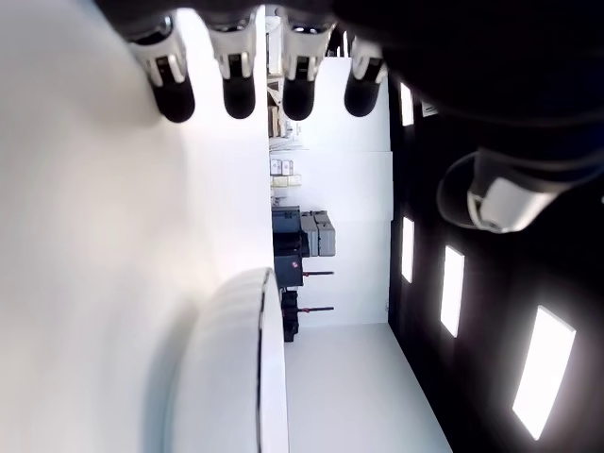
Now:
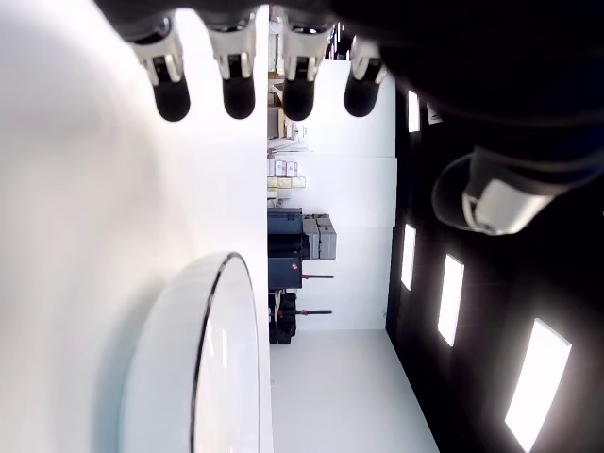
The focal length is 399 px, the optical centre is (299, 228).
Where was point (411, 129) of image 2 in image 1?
[404, 123]
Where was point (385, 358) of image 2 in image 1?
[389, 352]
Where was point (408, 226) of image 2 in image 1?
[406, 219]
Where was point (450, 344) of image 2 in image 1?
[454, 335]
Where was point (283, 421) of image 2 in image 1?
[291, 420]
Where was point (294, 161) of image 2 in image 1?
[289, 160]
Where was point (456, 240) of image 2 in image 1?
[456, 232]
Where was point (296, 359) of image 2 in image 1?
[301, 357]
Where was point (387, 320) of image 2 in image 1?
[389, 313]
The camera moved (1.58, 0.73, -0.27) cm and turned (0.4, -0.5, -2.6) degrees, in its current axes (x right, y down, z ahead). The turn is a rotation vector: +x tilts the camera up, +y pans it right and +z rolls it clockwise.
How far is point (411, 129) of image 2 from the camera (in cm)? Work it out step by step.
Same point in image 1: (404, 123)
Lens distortion: too large to triangulate
Depth ≈ 379.0 cm
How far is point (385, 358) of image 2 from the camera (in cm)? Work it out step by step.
Same point in image 1: (389, 352)
Lens distortion: too large to triangulate
Depth ≈ 367.2 cm
